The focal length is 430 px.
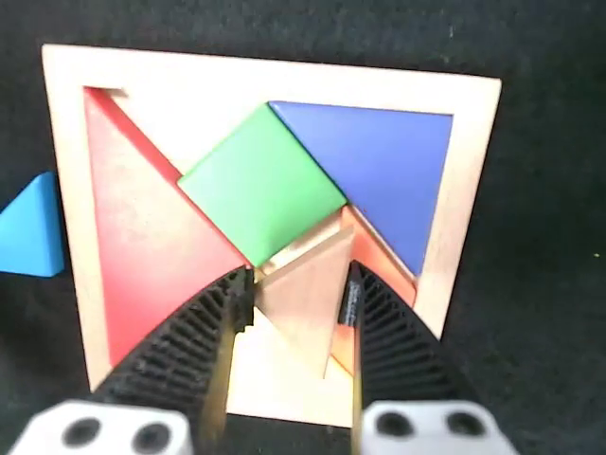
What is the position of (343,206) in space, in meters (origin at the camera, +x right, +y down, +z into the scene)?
(0.013, -0.004, 0.125)

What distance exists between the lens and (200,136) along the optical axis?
0.124m

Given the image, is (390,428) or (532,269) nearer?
(390,428)

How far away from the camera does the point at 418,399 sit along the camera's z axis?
0.081 metres

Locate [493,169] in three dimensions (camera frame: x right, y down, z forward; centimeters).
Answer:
(5.5, -1.4, 12.1)

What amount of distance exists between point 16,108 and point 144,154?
4.2 centimetres

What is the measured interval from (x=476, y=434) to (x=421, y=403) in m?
0.010

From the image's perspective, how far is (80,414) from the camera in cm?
7.6

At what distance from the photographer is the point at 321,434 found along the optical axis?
0.167m

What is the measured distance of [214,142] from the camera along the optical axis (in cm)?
12.4

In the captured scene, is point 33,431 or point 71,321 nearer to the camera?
point 33,431

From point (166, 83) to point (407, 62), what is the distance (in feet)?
0.214

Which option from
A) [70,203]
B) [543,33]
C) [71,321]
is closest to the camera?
[543,33]

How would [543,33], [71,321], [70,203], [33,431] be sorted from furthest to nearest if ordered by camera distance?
[71,321] → [70,203] → [543,33] → [33,431]

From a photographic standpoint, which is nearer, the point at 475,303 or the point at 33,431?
the point at 33,431

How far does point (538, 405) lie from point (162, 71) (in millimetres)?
165

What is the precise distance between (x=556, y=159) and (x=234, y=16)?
0.312ft

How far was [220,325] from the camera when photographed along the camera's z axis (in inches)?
4.05

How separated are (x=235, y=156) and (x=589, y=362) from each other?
0.134 m

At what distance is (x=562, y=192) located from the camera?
0.400ft

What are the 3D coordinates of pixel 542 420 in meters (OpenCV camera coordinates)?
(0.088, 0.072, 0.155)

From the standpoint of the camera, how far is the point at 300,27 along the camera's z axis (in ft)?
0.368

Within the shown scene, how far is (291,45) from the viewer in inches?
4.48
